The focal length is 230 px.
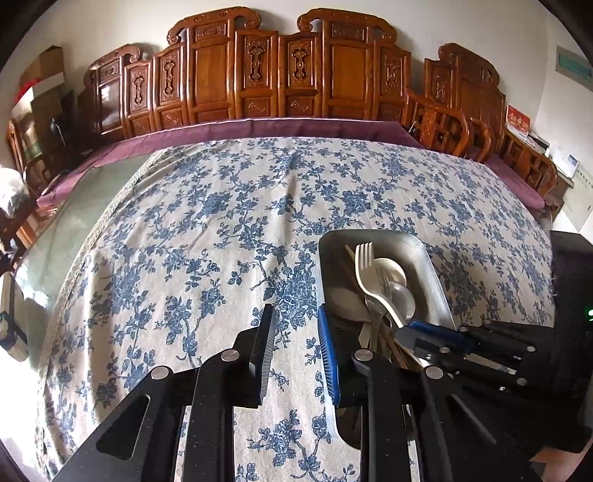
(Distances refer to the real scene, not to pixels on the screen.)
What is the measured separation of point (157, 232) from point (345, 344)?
1.102 feet

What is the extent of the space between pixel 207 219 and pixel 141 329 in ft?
0.613

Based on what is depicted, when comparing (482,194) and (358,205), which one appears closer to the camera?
(358,205)

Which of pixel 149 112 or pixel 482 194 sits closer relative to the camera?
pixel 482 194

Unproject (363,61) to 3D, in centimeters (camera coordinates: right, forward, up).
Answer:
(33.8, 90.3, 93.1)

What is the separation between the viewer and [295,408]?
0.167m

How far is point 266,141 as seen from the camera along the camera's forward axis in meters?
0.542

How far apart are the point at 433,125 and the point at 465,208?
25.72 inches

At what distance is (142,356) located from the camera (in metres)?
0.187

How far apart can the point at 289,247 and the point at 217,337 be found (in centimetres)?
14.3

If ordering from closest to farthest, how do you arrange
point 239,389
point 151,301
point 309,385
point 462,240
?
point 239,389
point 309,385
point 151,301
point 462,240

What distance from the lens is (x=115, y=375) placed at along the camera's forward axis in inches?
6.48

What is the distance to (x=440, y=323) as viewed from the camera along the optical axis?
7.30 inches

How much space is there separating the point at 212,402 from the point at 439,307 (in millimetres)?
216

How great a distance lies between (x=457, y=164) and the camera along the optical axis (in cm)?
54.5

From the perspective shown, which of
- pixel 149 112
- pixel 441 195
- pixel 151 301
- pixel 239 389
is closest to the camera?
pixel 239 389

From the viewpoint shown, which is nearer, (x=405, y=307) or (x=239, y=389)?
(x=239, y=389)

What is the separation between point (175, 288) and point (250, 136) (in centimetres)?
76.8

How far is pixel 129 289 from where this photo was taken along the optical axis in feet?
0.801

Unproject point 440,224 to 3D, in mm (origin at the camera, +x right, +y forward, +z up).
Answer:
(246, 345, 31)

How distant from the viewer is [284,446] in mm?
141

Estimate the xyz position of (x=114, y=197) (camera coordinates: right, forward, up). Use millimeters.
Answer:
(-402, 395, 102)

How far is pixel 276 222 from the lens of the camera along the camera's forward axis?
0.331 meters
